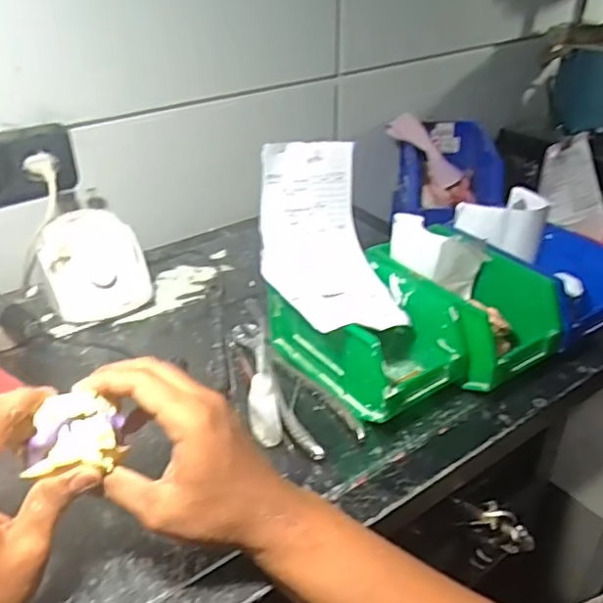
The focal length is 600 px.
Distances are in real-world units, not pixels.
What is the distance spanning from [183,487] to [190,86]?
0.603m

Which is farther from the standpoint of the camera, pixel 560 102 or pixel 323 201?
pixel 560 102

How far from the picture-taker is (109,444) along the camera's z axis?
0.378m

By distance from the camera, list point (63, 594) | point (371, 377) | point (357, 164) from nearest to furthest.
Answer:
point (63, 594) < point (371, 377) < point (357, 164)

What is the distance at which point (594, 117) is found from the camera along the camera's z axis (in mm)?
1068

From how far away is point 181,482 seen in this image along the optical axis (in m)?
0.363

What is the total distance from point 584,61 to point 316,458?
0.919 metres

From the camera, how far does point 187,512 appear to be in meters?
0.360

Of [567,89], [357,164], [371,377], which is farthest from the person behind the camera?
[567,89]

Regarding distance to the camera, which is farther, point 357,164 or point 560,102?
point 560,102

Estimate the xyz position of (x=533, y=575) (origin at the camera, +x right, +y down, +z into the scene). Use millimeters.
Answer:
(249, 293, 644)

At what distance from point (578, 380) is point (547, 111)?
2.585 feet

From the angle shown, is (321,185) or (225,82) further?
(225,82)

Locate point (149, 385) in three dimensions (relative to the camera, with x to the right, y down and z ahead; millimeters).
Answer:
(-95, 52, 376)

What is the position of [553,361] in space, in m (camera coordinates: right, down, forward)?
(0.244, 0.058, 0.584)

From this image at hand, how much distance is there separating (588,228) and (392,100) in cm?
36.5

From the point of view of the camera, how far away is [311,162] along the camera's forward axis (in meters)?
0.548

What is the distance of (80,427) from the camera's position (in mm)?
368

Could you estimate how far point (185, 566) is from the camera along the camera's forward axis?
1.330 ft

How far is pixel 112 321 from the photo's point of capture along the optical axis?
2.086 feet

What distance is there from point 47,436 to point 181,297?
13.22 inches

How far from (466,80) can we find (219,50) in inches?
18.06

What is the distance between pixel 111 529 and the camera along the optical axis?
43.0 cm
